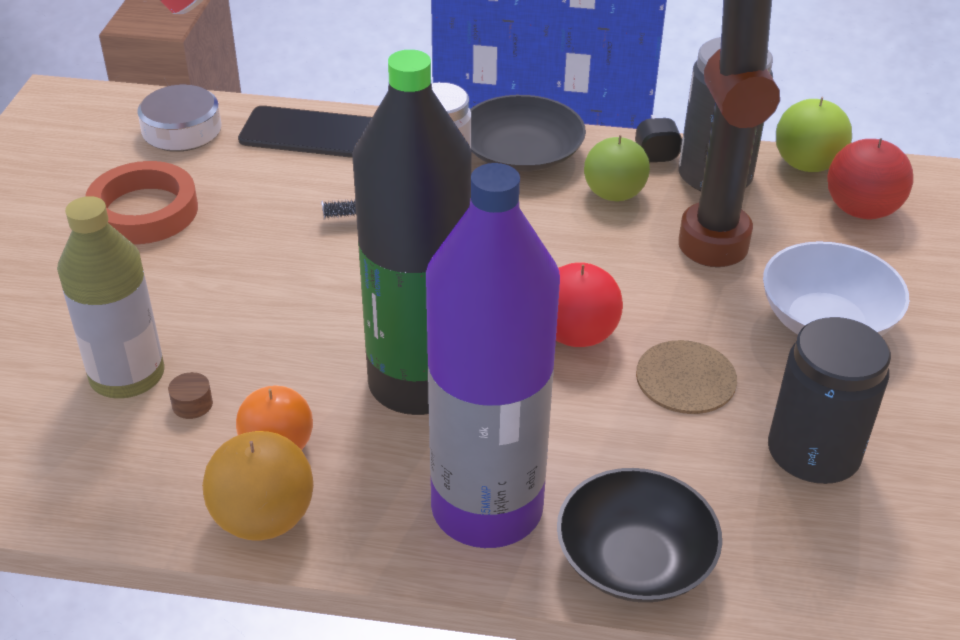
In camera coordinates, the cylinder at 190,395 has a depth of 102.3 cm.
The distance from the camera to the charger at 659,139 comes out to 129.3 cm.
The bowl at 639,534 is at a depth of 94.4 cm.
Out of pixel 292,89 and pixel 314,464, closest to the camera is pixel 314,464.
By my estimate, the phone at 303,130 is 133.7 cm from the camera.
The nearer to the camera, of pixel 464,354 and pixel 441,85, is pixel 464,354.
